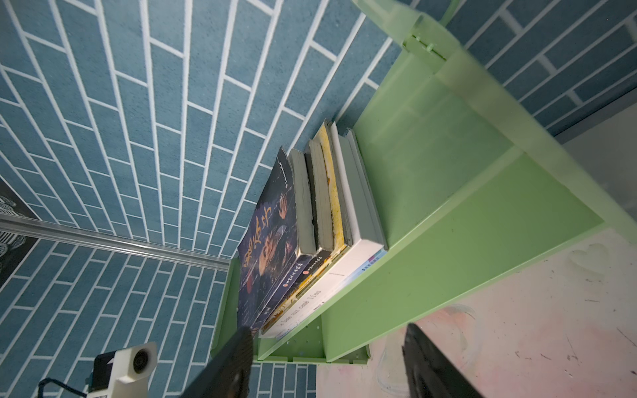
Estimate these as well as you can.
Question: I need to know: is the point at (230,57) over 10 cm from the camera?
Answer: Yes

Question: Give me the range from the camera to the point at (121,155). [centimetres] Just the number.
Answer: 40.1

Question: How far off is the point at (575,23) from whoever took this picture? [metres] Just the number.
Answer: 0.248

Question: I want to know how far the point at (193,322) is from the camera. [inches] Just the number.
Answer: 26.9

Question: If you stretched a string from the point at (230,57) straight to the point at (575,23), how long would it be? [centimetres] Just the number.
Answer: 39.5

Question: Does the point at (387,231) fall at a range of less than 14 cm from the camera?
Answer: No

